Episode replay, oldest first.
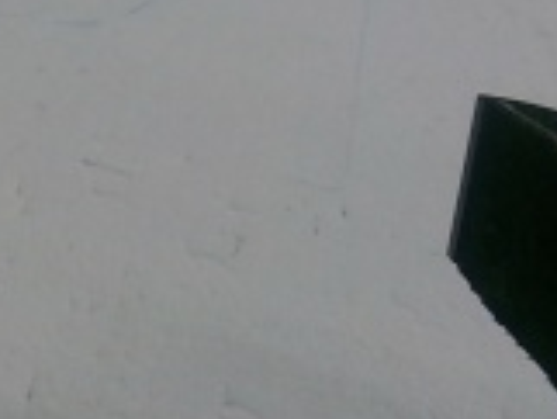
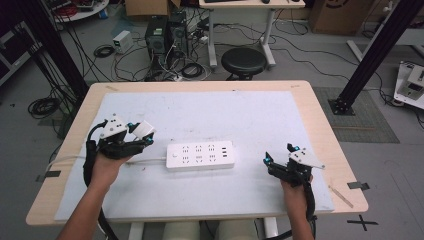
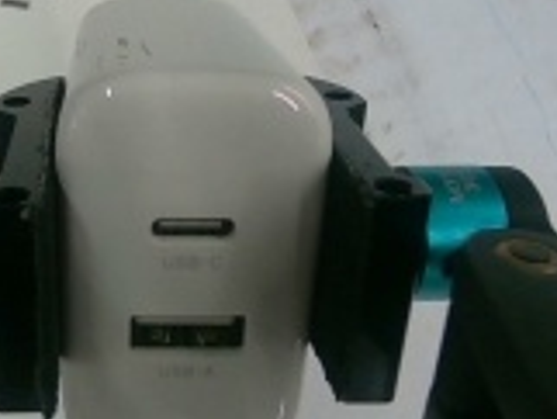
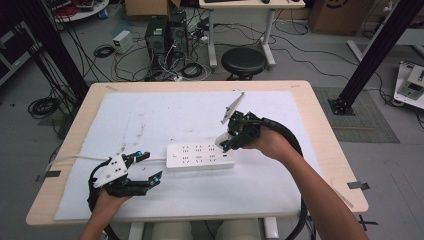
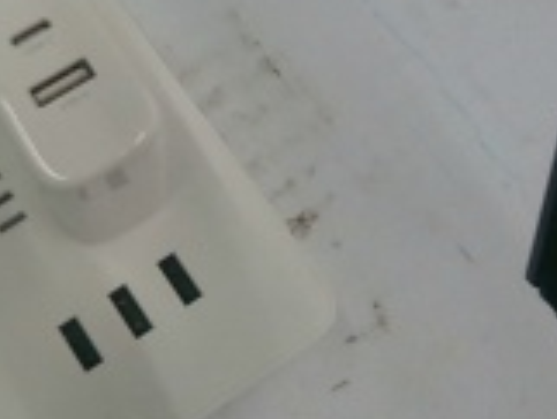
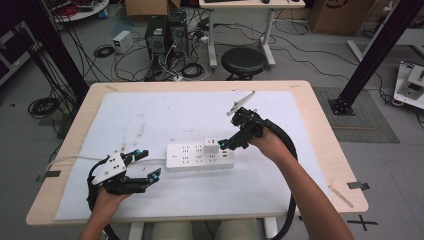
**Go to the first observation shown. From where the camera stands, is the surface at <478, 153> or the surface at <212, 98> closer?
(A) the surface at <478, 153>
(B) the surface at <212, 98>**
A

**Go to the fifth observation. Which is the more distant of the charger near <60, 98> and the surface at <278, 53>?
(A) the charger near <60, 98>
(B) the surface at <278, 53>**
B

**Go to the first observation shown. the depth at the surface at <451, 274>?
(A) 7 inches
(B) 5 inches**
A

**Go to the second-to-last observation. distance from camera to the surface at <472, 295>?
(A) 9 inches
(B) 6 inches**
A

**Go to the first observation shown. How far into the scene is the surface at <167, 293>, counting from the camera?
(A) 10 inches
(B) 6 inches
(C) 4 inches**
B

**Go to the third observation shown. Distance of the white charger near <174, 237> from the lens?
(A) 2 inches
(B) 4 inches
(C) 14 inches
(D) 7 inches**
B

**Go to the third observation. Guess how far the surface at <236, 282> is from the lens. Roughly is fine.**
4 inches

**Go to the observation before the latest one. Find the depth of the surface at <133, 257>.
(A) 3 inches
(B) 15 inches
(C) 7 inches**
C

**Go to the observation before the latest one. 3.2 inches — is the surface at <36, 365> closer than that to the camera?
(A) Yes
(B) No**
B

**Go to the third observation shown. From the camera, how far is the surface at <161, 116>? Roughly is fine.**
3 inches

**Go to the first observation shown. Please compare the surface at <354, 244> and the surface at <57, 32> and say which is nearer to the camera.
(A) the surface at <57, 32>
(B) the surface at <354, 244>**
B

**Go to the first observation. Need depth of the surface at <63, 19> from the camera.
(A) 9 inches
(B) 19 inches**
A

